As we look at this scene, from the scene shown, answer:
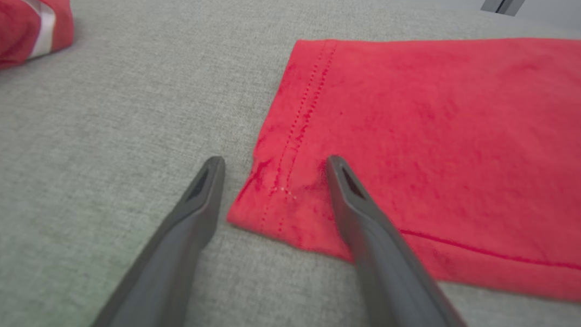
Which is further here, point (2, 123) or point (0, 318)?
point (2, 123)

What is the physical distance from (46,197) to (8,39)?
0.097 meters

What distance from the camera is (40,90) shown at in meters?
0.120

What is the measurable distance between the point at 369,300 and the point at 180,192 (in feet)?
0.220

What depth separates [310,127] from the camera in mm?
108

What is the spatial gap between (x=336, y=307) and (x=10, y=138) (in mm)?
142

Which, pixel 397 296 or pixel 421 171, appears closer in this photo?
pixel 397 296

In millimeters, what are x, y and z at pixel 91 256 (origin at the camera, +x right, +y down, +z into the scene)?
(-61, 28, 79)

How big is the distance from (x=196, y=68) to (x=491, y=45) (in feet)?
0.535

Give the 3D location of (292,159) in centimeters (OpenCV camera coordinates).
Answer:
(0.1, -0.2, 9.9)

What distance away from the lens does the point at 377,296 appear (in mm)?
63

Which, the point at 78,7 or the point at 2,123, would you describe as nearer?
the point at 2,123

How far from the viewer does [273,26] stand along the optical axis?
0.172 m

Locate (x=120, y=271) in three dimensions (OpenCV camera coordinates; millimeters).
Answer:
(-50, 32, 77)

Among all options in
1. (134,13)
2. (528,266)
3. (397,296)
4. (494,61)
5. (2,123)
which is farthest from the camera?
(134,13)

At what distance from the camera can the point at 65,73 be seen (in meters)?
0.129

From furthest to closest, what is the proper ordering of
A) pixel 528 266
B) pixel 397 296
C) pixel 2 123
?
pixel 2 123 → pixel 528 266 → pixel 397 296

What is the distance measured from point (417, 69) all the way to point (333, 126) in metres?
0.055

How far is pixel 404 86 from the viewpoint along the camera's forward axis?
0.389 ft

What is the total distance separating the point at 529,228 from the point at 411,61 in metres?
0.085

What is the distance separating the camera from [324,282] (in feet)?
0.257

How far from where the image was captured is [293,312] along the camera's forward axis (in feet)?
0.242

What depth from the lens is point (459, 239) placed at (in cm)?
8.4
